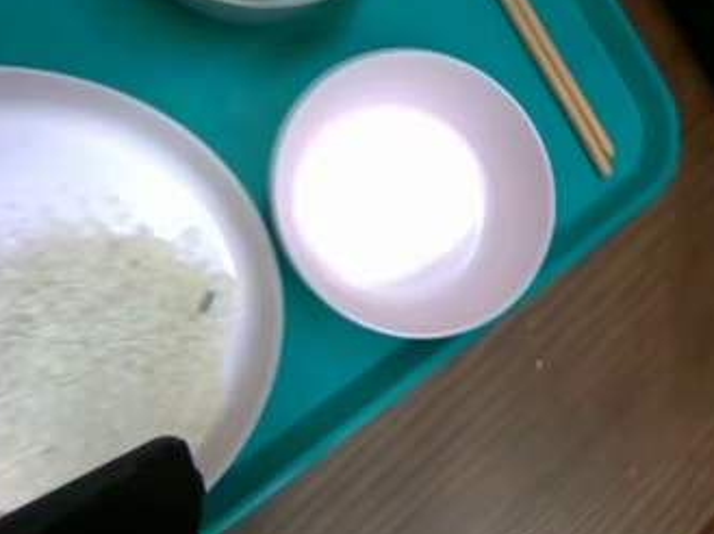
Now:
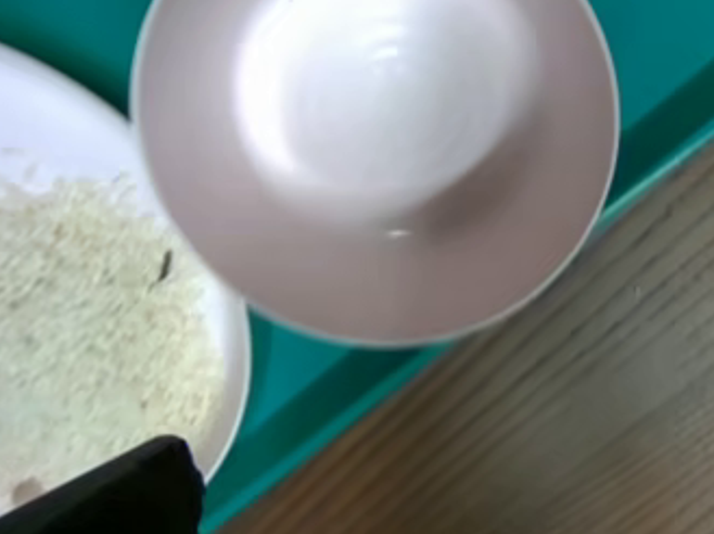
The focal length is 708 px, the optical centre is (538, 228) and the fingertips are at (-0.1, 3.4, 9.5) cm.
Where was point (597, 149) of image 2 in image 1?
[537, 232]
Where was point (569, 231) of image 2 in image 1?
[514, 283]
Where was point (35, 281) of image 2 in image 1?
[104, 296]
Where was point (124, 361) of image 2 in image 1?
[150, 379]
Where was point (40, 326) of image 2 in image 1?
[98, 332]
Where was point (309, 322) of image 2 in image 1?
[362, 316]
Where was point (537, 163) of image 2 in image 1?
[495, 240]
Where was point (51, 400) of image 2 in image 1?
[76, 406]
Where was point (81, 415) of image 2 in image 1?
[97, 427]
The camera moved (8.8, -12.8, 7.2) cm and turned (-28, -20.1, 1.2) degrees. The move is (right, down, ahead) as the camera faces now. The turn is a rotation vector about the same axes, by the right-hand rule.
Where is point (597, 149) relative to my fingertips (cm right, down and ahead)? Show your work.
Same point in image 1: (537, 232)
Lens distortion: small
Without the rotation = (537, 232) rotated by (28, 20.1, -1.2) degrees = (815, -164)
Shift in y = -164 - 149 = -313 px
Pixels from centre = -164 - 228 = -392 px
Depth = (focal length * move down - pixels from centre * move ahead) / shift = (708 * (-12.8) - (-392) * 7.2) / (-313) = (-9062.4 - (-2822.4)) / (-313) = -6240 / (-313) = 19.9 cm
Right of the camera = (x - centre x) * depth / focal length = (597 - 538) * 19.9 / 708 = 1.7 cm
Down from the camera = (y - centre y) * depth / focal length = (149 - 228) * 19.9 / 708 = -2.2 cm
Offset = (right, down, depth) - fingertips = (1.7, -2.2, 19.9) - (-0.1, 3.4, 9.5) = (1.8, -5.6, 10.4) cm
Between the fingers? no
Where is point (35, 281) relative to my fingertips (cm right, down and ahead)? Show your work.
Same point in image 1: (104, 296)
Lens distortion: small
Without the rotation = (104, 296) rotated by (28, 20.1, -1.2) degrees = (379, -47)
Shift in x = 379 - 35 = 344 px
Pixels from centre = 379 - 538 = -159 px
Depth = (focal length * move right - pixels from centre * move ahead) / shift = (708 * 8.8 - (-159) * 7.2) / 344 = (6230.4 - (-1144.8)) / 344 = 7375.2 / 344 = 21.4 cm
Right of the camera ≈ -15.4 cm
Down from the camera ≈ 1.6 cm
Offset = (right, down, depth) - fingertips = (-15.4, 1.6, 21.4) - (-0.1, 3.4, 9.5) = (-15.3, -1.8, 11.9) cm
Between the fingers? no
